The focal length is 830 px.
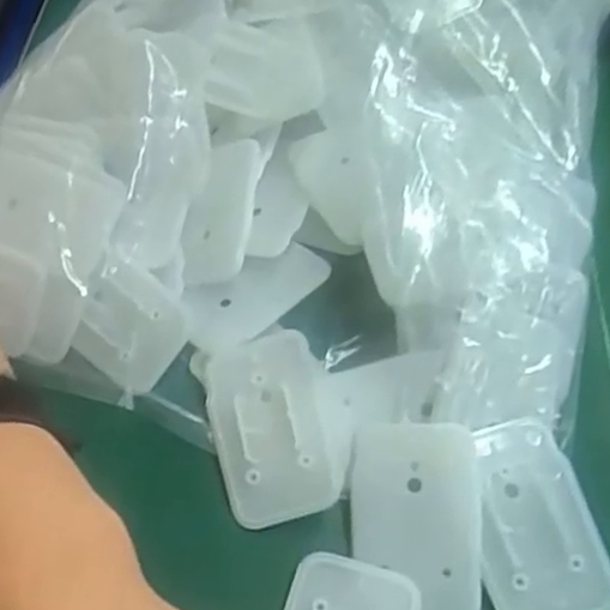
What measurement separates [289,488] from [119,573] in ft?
0.268

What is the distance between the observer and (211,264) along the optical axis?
352 millimetres

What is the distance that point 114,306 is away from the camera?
33.8cm

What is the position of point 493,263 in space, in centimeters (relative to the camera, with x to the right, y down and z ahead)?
(7.1, -1.6, 31.7)

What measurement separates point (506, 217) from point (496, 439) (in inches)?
3.37

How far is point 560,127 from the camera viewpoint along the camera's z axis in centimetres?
36.3

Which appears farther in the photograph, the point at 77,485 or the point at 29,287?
the point at 29,287

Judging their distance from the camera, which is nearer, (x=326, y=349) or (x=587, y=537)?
(x=587, y=537)

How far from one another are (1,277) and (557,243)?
223 millimetres

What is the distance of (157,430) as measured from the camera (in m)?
0.323

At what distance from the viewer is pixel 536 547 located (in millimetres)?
290

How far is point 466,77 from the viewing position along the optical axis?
36.2cm

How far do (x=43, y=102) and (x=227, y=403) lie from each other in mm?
159

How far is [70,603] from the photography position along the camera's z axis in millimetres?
223

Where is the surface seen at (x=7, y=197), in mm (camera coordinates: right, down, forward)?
(-126, -46, 344)

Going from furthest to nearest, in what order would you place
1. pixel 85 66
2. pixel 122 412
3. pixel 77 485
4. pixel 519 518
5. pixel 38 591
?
pixel 85 66
pixel 122 412
pixel 519 518
pixel 77 485
pixel 38 591

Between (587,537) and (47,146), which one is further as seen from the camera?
(47,146)

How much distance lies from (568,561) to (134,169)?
21.8 cm

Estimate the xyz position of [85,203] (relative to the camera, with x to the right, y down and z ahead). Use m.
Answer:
(-0.091, -0.042, 0.336)

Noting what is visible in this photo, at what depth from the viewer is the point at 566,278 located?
1.077 ft

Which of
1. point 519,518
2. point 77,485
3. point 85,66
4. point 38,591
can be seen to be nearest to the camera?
point 38,591

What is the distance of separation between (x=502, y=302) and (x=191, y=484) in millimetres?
136

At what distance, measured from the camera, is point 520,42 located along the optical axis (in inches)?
14.70
